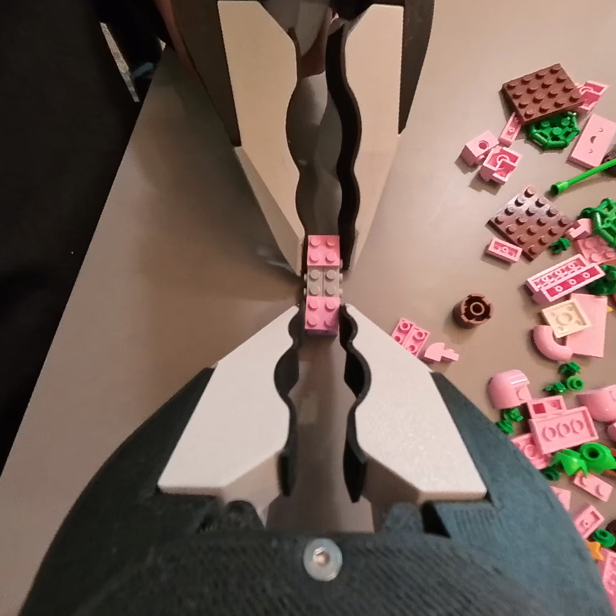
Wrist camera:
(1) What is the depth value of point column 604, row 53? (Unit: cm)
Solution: 20.4
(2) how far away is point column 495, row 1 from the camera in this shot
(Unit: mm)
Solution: 220
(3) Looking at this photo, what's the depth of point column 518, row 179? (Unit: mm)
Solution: 186
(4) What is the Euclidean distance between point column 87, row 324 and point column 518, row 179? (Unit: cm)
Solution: 25.2
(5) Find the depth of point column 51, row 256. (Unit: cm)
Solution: 18.4
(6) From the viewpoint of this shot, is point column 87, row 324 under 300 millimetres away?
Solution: Yes
